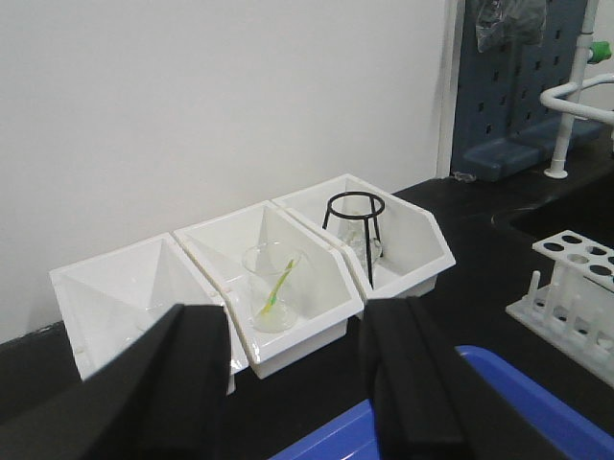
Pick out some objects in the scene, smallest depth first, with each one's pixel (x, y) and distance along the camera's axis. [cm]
- blue plastic tray: [351, 435]; 47.6 cm
- white test tube rack: [574, 312]; 58.0 cm
- white plastic bin: [106, 302]; 64.3 cm
- clear plastic cup: [271, 266]; 68.7 cm
- black wire holder: [377, 204]; 70.6 cm
- white plastic bin: [415, 249]; 70.9 cm
- white plastic bin: [218, 245]; 71.3 cm
- clear plastic bag: [498, 22]; 83.9 cm
- white pipe stand: [584, 40]; 88.4 cm
- dark blue perforated panel: [503, 128]; 107.1 cm

